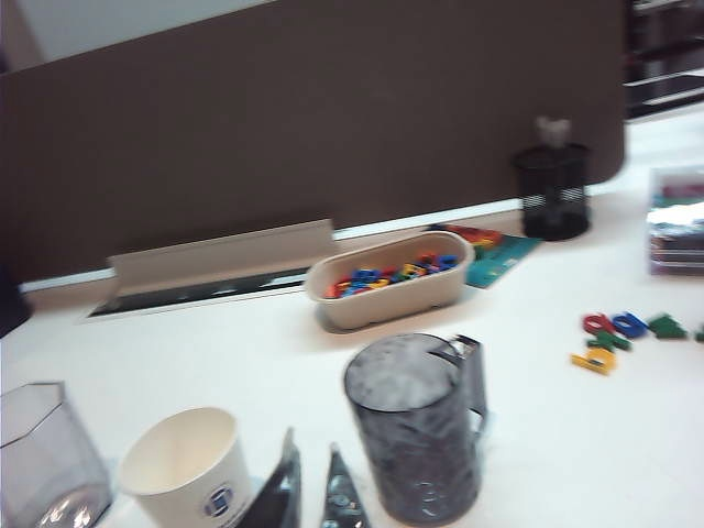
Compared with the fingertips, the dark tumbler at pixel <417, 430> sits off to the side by 3.9 cm to the right.
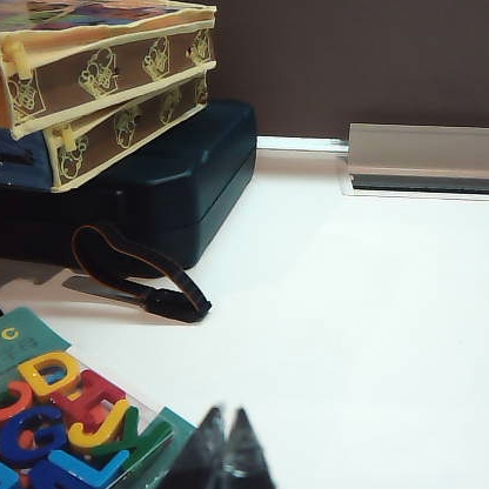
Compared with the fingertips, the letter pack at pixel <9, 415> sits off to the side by 12.1 cm to the left.
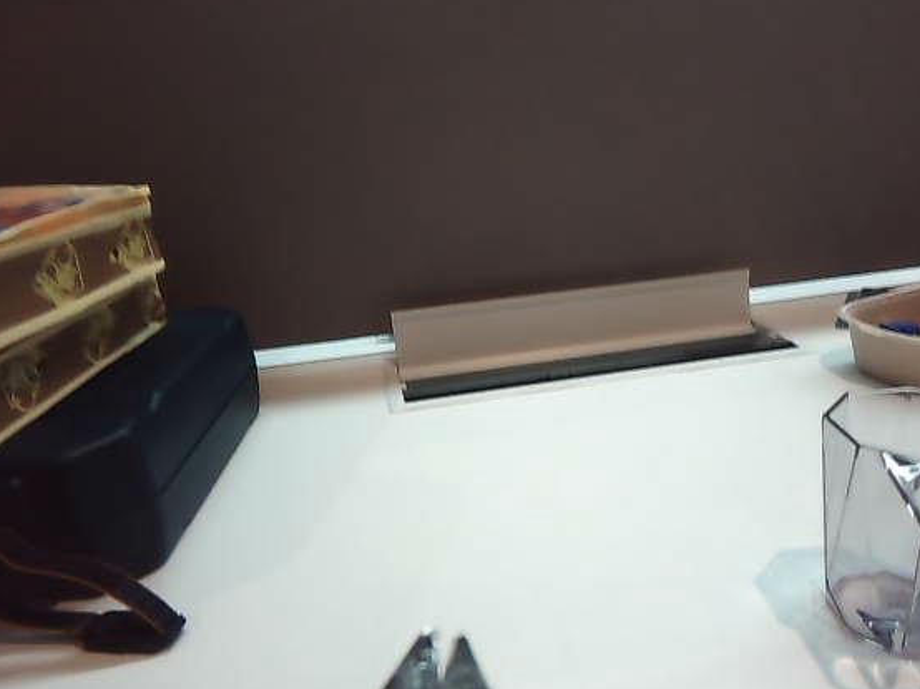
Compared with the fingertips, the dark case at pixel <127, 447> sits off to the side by 20.4 cm to the left.
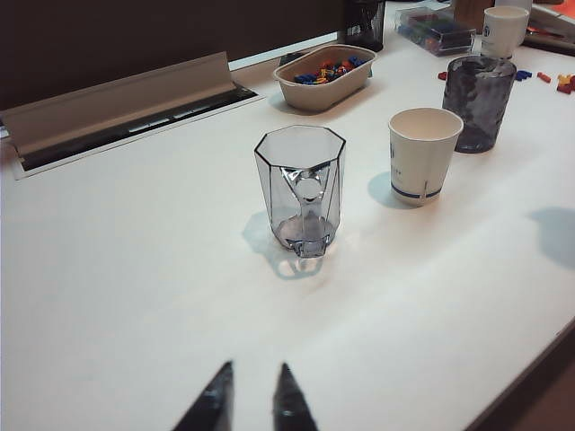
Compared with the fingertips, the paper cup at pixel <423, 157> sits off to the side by 13.1 cm to the right.
